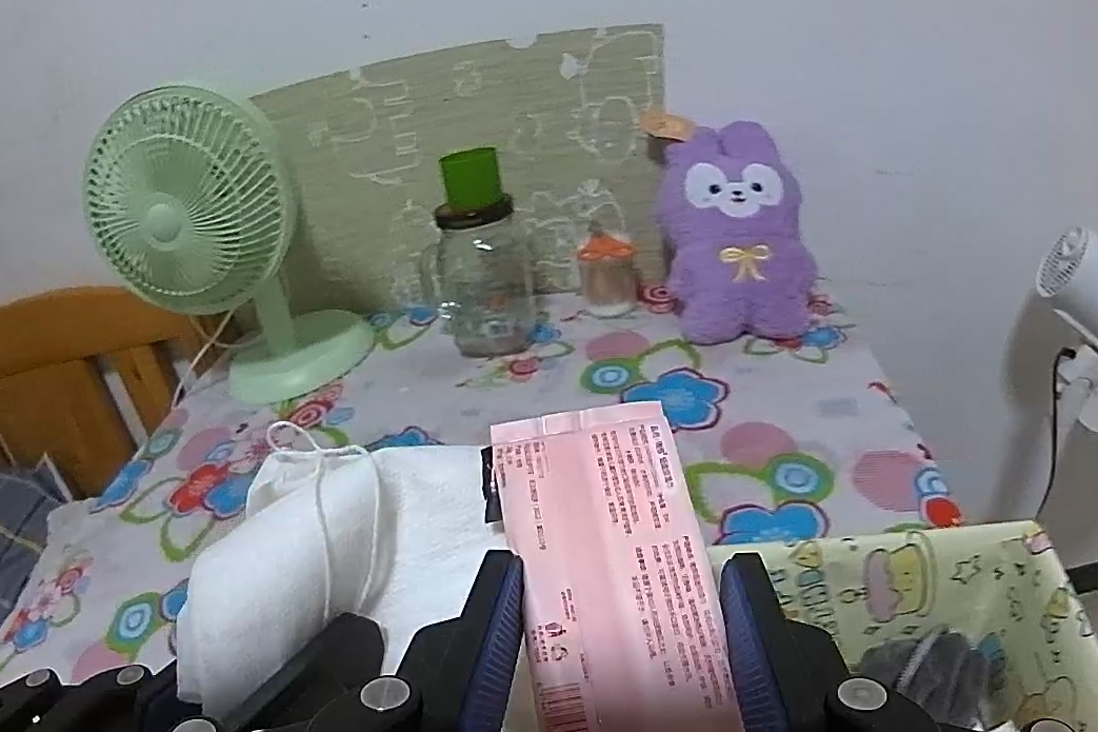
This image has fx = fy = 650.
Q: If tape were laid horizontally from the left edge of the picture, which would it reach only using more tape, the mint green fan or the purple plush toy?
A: the purple plush toy
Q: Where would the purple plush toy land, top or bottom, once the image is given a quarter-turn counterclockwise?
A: top
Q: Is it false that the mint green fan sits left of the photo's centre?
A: no
